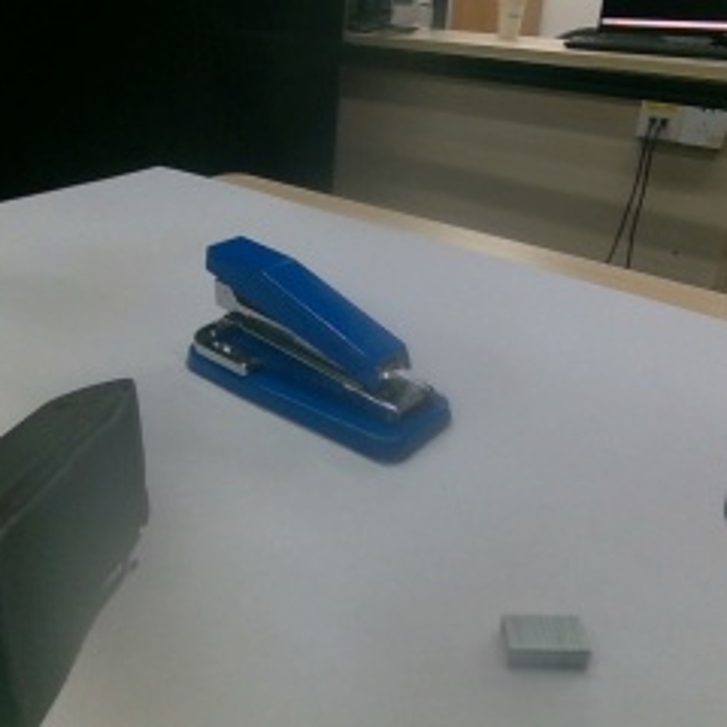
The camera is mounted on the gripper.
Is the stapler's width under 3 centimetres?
no
